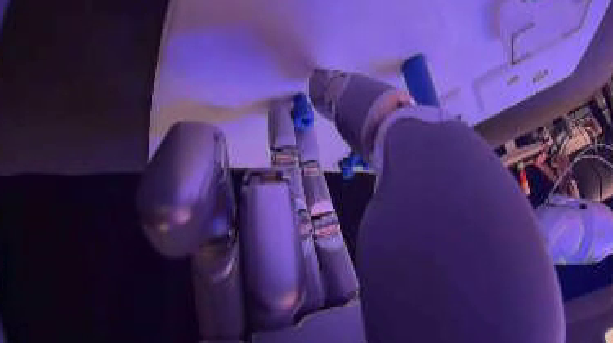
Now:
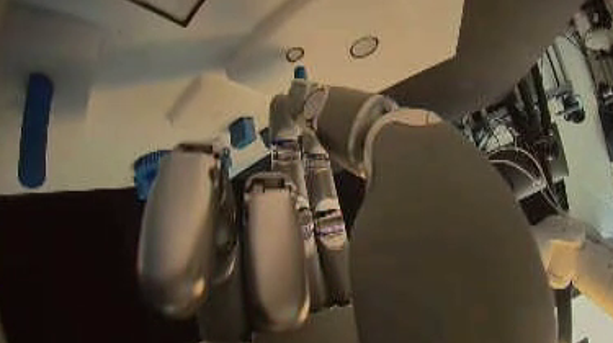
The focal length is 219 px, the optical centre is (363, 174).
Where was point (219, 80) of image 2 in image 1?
[468, 90]
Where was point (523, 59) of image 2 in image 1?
[609, 70]
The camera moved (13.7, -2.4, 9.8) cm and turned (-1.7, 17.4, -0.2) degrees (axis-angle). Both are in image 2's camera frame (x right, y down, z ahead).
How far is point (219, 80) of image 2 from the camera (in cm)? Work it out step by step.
Match in image 1: (468, 90)
Lens distortion: too large to triangulate
Depth ≈ 12.1 cm
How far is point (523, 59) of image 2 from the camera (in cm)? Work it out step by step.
Match in image 1: (609, 70)
Lens distortion: too large to triangulate
Depth ≈ 29.6 cm
